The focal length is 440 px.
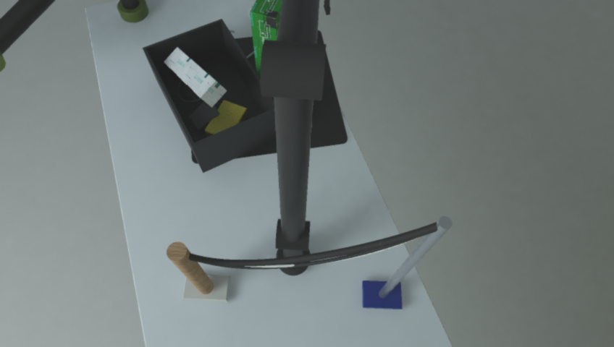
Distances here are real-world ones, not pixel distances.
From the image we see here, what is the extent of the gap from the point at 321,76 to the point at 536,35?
7.854 ft

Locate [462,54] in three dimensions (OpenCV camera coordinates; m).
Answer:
(0.805, -0.618, 2.273)

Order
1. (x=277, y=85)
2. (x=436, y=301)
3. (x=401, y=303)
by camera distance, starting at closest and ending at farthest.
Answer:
(x=277, y=85) → (x=401, y=303) → (x=436, y=301)

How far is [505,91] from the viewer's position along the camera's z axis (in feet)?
7.125

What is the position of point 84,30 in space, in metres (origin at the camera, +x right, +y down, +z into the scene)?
(-1.159, -0.744, 2.281)

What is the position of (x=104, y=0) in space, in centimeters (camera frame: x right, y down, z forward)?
(-110.0, -94.3, 238.3)

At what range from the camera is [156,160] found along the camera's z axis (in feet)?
3.346

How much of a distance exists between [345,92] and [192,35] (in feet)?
3.911

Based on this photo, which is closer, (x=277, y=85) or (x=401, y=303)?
(x=277, y=85)

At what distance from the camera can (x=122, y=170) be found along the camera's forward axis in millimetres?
1005

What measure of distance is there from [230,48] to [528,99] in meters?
1.665

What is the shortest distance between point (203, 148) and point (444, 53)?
1736 mm

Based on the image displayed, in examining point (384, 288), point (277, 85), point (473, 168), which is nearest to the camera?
point (277, 85)

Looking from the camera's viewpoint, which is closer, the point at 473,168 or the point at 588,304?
the point at 588,304

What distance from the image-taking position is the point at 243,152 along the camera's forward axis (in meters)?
1.020

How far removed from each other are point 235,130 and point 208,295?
0.342 m

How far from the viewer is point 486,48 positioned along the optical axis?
2295 mm

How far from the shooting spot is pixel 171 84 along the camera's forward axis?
3.648 feet

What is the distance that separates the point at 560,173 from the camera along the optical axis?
1970 millimetres

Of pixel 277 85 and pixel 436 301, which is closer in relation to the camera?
pixel 277 85

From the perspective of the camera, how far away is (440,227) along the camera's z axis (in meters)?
0.511

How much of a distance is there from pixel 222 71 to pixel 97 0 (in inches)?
66.63

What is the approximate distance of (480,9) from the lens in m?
2.423
